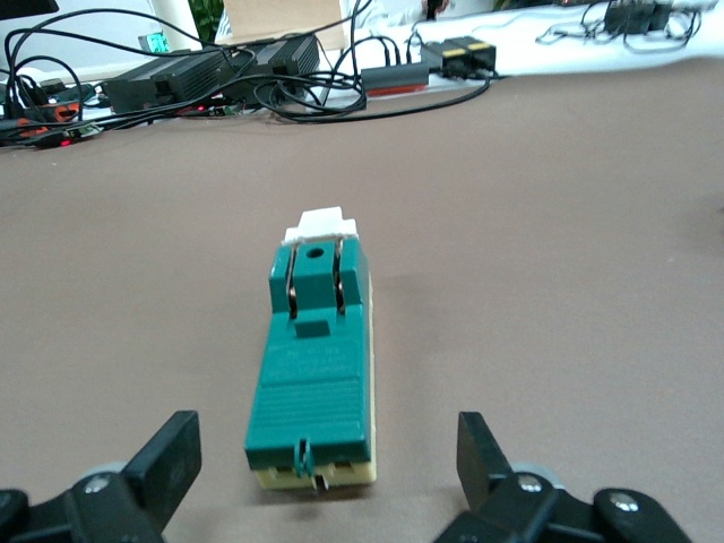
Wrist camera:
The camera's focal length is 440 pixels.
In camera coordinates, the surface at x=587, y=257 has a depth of 25.8 cm.
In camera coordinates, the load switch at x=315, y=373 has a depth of 17.2 cm.
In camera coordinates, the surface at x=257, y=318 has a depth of 25.2 cm.
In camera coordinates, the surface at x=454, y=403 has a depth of 18.9 cm.
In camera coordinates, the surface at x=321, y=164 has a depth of 42.6 cm.
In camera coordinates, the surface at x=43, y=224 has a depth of 39.5 cm.
